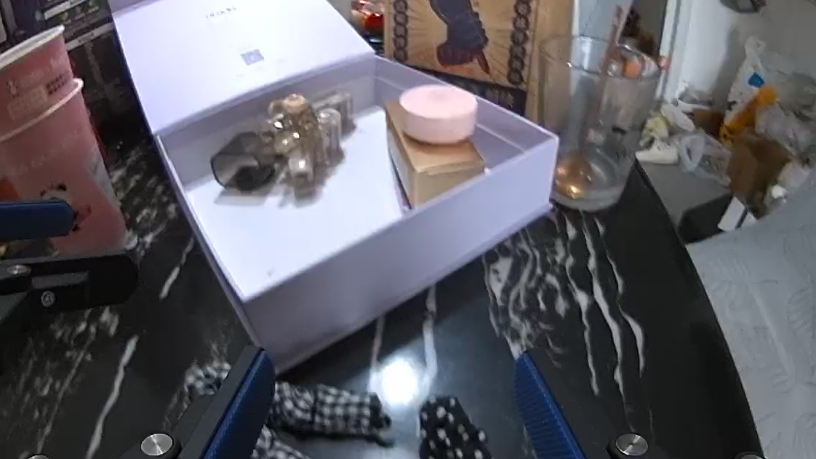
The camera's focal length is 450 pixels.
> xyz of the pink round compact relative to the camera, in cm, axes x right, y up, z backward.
[2.6, 7.3, -26.5]
